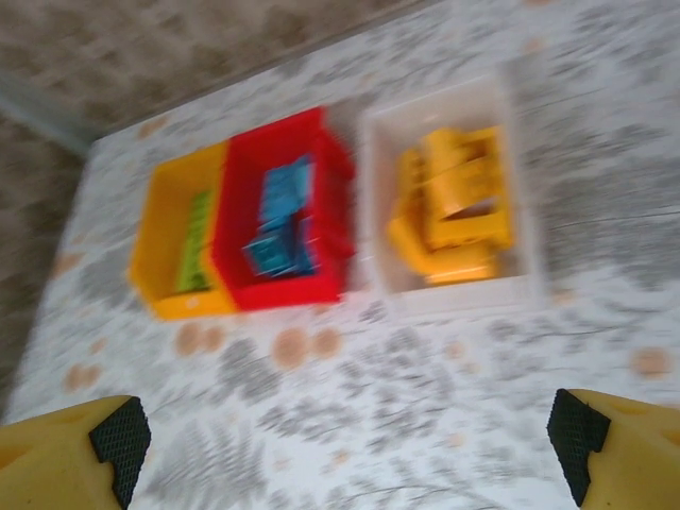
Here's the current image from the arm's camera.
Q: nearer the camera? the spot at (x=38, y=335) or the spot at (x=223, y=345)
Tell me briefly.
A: The nearer one is the spot at (x=223, y=345).
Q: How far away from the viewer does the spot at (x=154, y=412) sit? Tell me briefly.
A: 466 mm.
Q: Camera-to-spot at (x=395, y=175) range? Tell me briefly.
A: 375 mm from the camera.
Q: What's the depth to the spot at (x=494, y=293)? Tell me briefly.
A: About 293 mm from the camera.
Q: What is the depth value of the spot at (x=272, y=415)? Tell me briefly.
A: The spot at (x=272, y=415) sits about 392 mm away.
